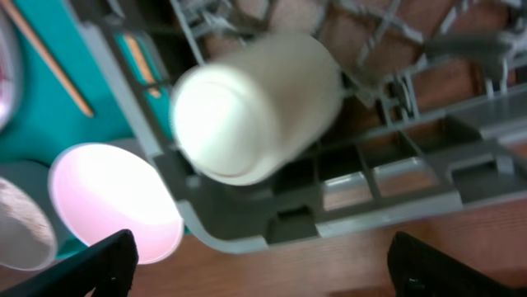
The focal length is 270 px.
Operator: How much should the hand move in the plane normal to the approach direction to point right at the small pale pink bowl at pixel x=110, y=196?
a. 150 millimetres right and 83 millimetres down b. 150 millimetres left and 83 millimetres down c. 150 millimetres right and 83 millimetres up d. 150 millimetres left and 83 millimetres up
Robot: b
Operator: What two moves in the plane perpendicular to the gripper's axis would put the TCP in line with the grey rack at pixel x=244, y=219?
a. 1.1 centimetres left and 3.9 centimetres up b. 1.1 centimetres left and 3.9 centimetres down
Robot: b
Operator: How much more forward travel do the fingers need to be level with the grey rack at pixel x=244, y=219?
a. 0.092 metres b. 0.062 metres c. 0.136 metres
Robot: b
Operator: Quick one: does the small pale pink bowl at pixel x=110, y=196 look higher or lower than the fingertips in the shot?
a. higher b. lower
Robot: a
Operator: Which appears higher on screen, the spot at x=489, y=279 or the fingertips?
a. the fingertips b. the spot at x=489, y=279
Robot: a
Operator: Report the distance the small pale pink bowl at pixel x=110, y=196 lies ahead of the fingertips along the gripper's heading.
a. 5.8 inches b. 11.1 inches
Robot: a
